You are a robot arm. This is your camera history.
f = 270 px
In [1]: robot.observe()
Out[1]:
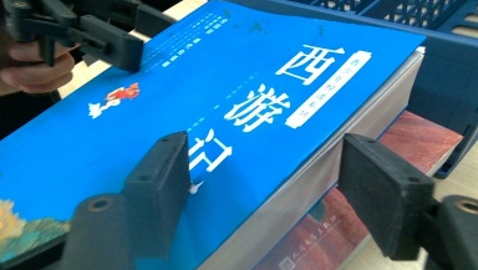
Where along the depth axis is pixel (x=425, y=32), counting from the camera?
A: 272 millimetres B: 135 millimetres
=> B: 135 millimetres
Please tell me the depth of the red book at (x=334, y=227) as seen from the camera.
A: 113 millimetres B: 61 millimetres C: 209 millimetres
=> A: 113 millimetres
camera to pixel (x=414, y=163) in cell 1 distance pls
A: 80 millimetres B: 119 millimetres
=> B: 119 millimetres
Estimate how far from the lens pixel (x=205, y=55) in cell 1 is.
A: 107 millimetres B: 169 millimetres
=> B: 169 millimetres
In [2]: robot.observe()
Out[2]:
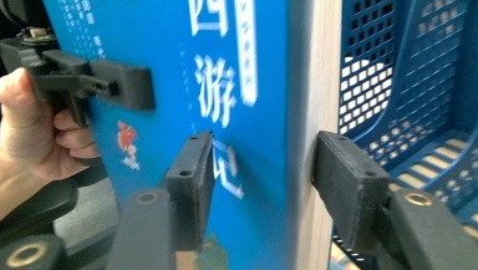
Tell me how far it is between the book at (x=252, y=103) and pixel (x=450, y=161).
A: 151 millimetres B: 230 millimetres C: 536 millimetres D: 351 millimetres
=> D: 351 millimetres
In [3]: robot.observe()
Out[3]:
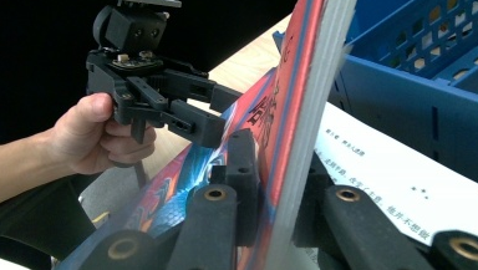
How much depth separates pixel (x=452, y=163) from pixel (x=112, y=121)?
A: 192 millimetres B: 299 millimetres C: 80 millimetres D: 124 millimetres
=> C: 80 millimetres
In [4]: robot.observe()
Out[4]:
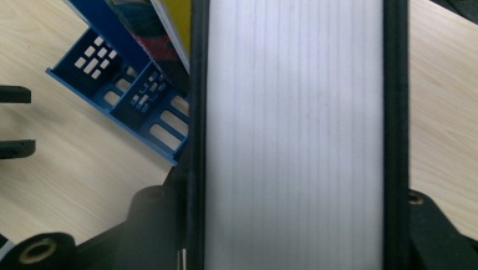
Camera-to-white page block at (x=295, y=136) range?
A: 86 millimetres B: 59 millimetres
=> B: 59 millimetres
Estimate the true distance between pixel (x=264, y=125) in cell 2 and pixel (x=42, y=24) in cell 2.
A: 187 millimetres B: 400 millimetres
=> A: 187 millimetres
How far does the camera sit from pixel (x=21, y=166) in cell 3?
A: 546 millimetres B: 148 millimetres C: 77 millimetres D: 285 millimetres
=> D: 285 millimetres
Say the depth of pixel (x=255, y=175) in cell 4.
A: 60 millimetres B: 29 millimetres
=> A: 60 millimetres
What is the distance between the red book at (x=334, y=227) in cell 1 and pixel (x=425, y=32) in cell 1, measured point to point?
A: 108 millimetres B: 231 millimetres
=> A: 108 millimetres
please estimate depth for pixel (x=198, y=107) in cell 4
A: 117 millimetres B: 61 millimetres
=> B: 61 millimetres
